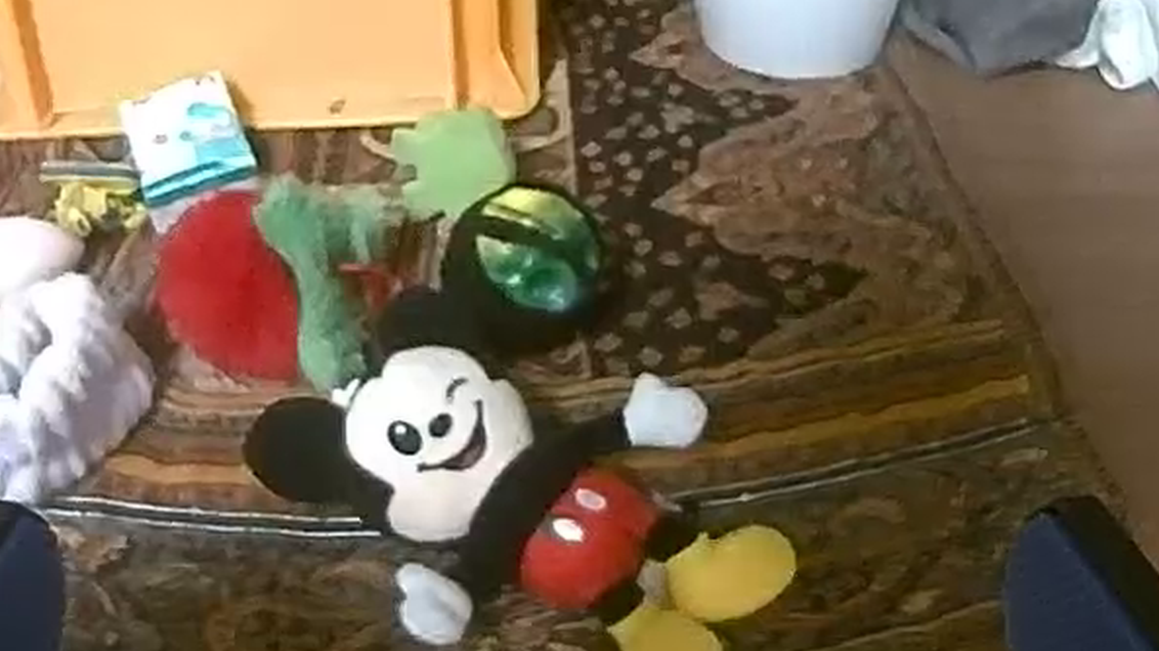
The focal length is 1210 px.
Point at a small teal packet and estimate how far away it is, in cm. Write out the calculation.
Position in the image: (186, 133)
Edge pixels: (133, 168), (243, 122)
Size in pixels = √((243 − 133)² + (168 − 122)²) = 119 px
Physical size ≈ 5.5 cm
Depth = focal length × physical size ÷ size in pixels = 1210 × 5.5 ÷ 119 = 55.9 cm
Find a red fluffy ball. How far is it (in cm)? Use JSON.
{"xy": [225, 290], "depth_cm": 43.1}
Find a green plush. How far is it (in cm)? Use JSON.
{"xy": [460, 159], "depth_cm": 50.9}
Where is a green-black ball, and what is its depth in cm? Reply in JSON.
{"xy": [532, 257], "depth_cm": 43.2}
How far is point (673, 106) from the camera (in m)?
0.613
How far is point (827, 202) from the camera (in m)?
0.538
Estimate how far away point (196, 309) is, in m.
0.436
